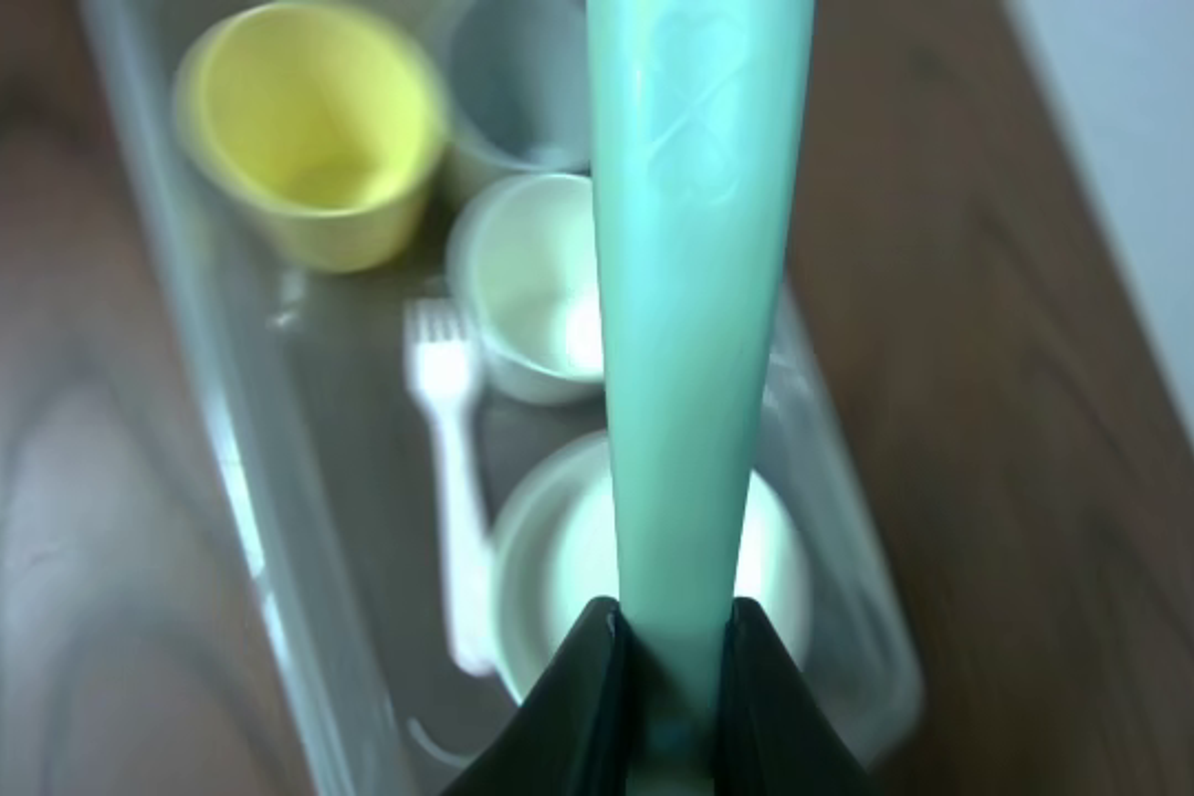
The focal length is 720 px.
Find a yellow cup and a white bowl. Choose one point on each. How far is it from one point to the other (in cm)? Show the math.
Yellow cup: at (310, 98), depth: about 25.8 cm
White bowl: at (522, 266), depth: about 27.1 cm
Difference in the image plane: about 9.5 cm
Depth difference = 27.1 - 25.8 = 1.3 cm
Straight-line distance = sqrt(difference in the image plane^2 + depth difference^2) = sqrt(9.5^2 + 1.3^2) = 9.6 cm
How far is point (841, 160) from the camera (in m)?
0.411
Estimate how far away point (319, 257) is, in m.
0.279
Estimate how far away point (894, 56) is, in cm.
44.1
